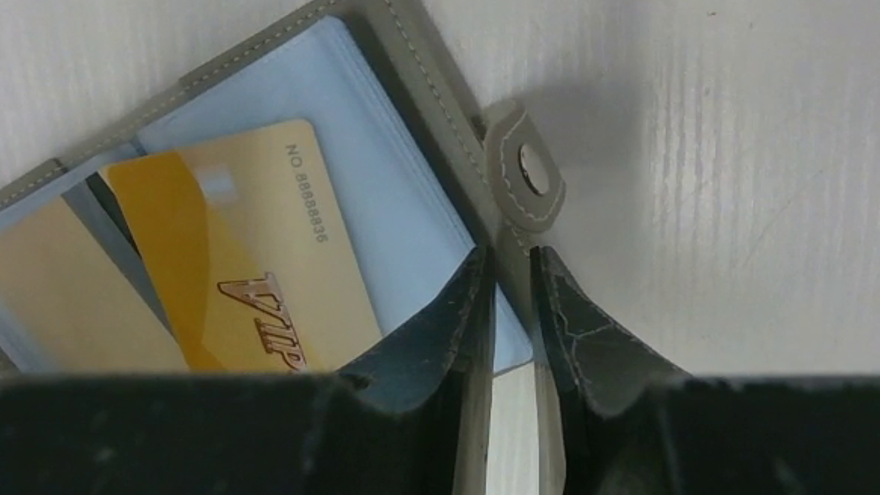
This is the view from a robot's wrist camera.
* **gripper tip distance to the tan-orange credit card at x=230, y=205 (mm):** 71
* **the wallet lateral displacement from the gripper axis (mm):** 16 left
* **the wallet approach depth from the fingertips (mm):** 21
